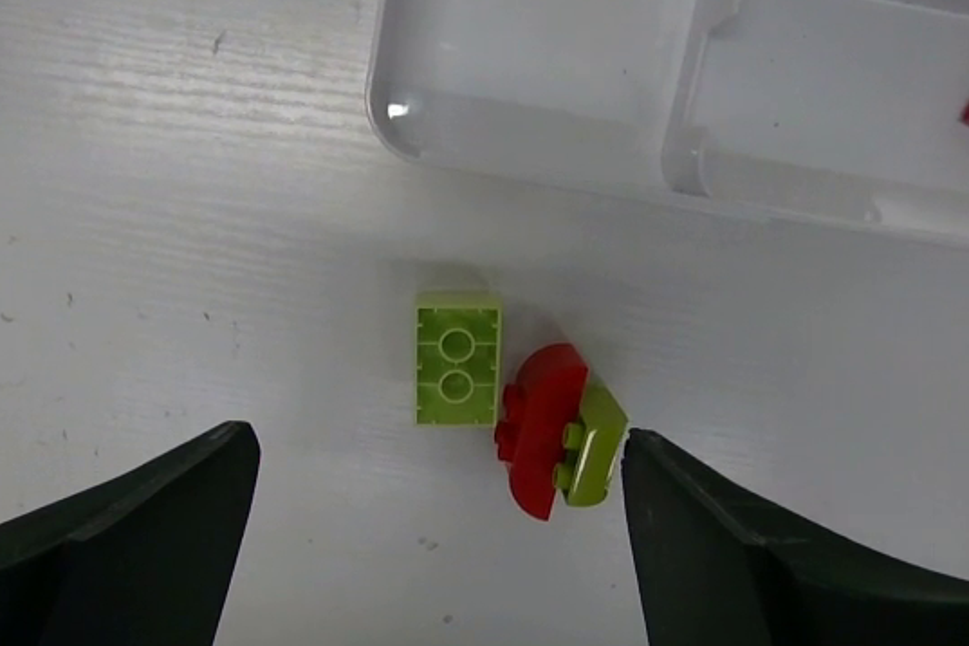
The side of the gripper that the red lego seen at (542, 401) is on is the right.
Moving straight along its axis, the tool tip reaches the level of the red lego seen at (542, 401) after 7.0 centimeters.
